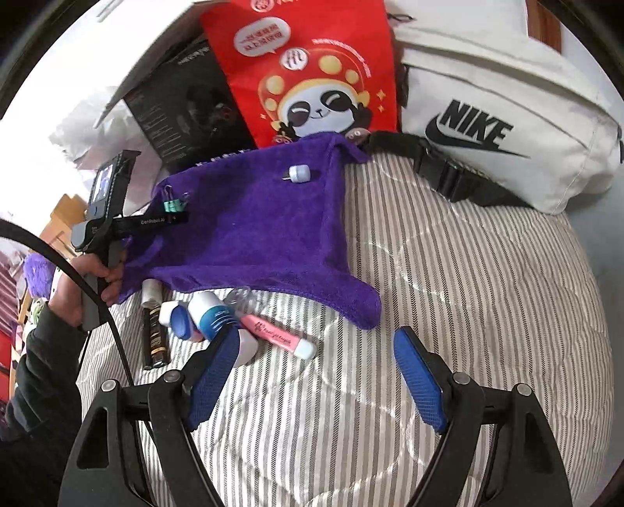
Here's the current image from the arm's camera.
Tell me how far into the scene the purple towel @ [253, 226] sits, measured from the camera.
=> 283 mm
Can you tell how far the blue-and-white bottle @ [212, 316] is from the camera?
=> 196 mm
depth of the mint-green binder clip @ [173, 204] relative to the striped bedding @ [468, 312], how much more
=> 161 mm
For this photo, is the black tube @ [155, 339] or the small white adapter @ [298, 173] closer to the camera?
=> the black tube
Camera-wise, pixel [462, 154] or the blue-capped jar @ [179, 323], which is closer?
=> the blue-capped jar @ [179, 323]
What is the true 3D distance from the pink tube @ [277, 339] to the blue-and-white bottle @ [212, 316]?
=> 61 mm
the depth at pixel [332, 265]?
=> 194 mm
